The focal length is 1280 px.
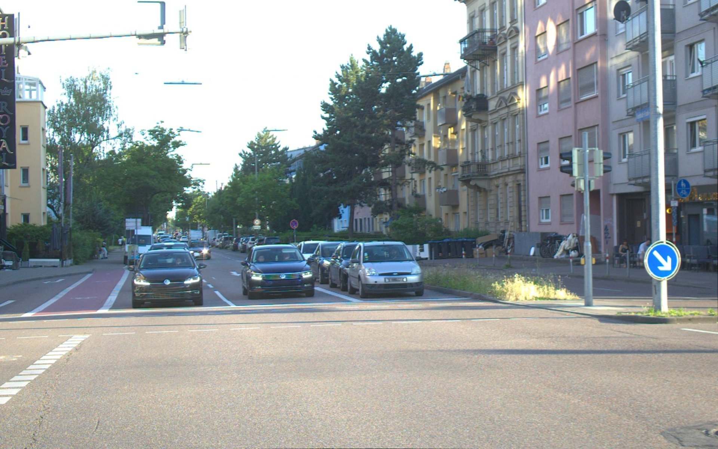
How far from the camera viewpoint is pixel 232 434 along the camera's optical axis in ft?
29.0

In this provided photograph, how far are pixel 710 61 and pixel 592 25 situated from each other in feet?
49.6

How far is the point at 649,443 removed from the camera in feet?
27.1

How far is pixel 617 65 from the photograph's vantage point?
5703 cm

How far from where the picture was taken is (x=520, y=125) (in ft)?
240

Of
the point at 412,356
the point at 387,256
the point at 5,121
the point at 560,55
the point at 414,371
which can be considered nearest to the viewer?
the point at 414,371

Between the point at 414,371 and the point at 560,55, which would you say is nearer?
the point at 414,371

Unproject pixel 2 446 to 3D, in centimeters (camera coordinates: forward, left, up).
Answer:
(859, 237, -151)

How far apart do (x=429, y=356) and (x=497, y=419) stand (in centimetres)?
427

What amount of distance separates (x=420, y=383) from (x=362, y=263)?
2172 centimetres

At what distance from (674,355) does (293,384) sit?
14.3ft

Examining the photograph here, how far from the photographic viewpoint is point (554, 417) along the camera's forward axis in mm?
9310

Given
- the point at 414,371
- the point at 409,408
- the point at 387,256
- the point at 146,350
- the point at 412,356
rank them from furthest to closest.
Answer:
the point at 387,256 → the point at 146,350 → the point at 412,356 → the point at 414,371 → the point at 409,408

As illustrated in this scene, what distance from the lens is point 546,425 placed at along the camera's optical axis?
29.5 ft

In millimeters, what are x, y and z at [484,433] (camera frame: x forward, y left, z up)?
(8729, -874, -1445)

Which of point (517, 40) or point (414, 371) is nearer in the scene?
point (414, 371)

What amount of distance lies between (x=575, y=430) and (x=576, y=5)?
5496 cm

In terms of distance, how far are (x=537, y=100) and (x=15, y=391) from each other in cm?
6045

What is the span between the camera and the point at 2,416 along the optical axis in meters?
9.80

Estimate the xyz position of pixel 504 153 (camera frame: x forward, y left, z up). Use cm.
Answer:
(7557, -872, 388)

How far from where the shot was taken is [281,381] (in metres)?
11.5

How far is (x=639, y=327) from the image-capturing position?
56.5 ft

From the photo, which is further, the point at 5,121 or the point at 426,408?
the point at 5,121
